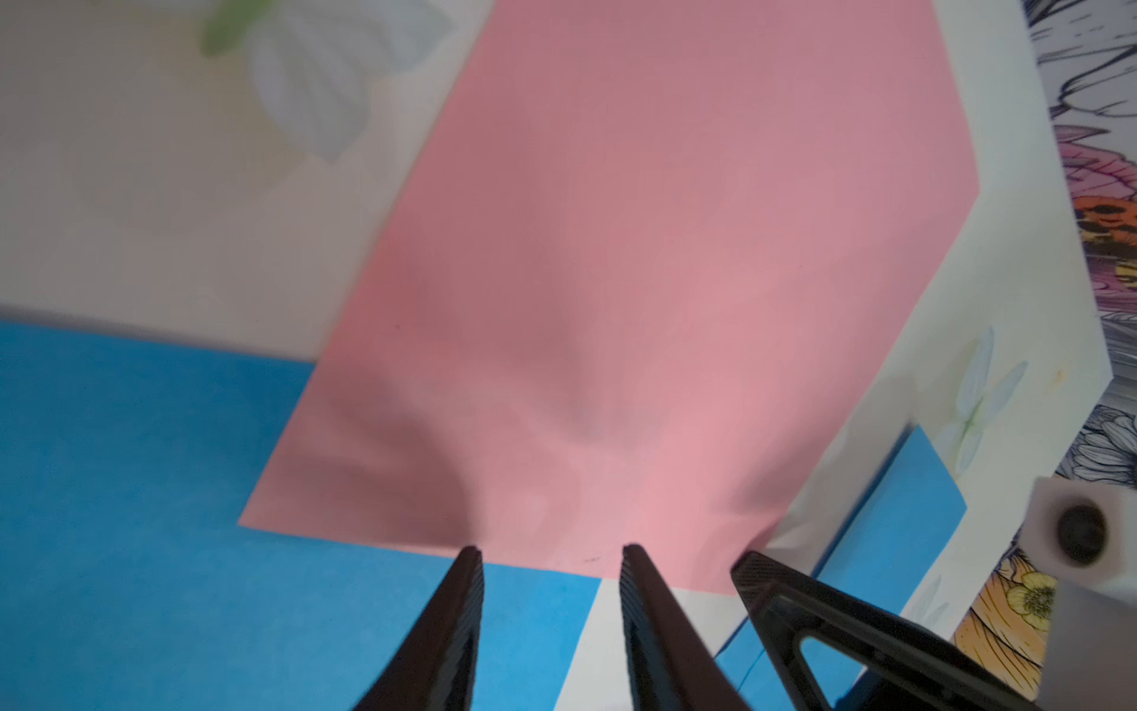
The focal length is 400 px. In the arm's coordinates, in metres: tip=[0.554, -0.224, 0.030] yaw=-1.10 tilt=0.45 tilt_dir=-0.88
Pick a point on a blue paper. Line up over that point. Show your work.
Blue paper: at (163, 608)
Going straight down, the gripper lands at: (529, 514)
Gap right in the picture ≈ -0.076 m
Gap up in the picture ≈ 0.009 m, ignoring height (the point only appears below the landing spot because of the viewpoint)
Picture right, in the arm's axes = (cos(yaw), sin(yaw)) = (cos(-1.10), sin(-1.10)) = (0.454, -0.891)
Picture up, in the arm's axes = (-sin(yaw), cos(yaw)) = (0.891, 0.454)
Move = gap right · picture right + gap up · picture up = -0.076 · (0.454, -0.891) + 0.009 · (0.891, 0.454) = (-0.026, 0.072) m
Target = tip + move = (0.554, -0.224) + (-0.026, 0.072) = (0.528, -0.152) m
Length of the move = √((-0.026)² + 0.072²) = 0.077 m
Lined up to begin with (within 0.02 m)? 0.077 ≥ 0.02, so no
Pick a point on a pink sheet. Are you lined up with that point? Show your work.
Pink sheet: at (681, 213)
Going straight down, the gripper lands at: (529, 514)
Gap right in the picture ≈ 0.041 m
Gap up in the picture ≈ 0.074 m
Picture right, in the arm's axes = (cos(yaw), sin(yaw)) = (cos(-1.10), sin(-1.10)) = (0.454, -0.891)
Picture up, in the arm's axes = (-sin(yaw), cos(yaw)) = (0.891, 0.454)
Move = gap right · picture right + gap up · picture up = 0.041 · (0.454, -0.891) + 0.074 · (0.891, 0.454) = (0.085, -0.003) m
Target = tip + move = (0.554, -0.224) + (0.085, -0.003) = (0.639, -0.227) m
Length of the move = √(0.085² + (-0.003)²) = 0.085 m
Lined up (within 0.02 m)? 0.085 ≥ 0.02, so no
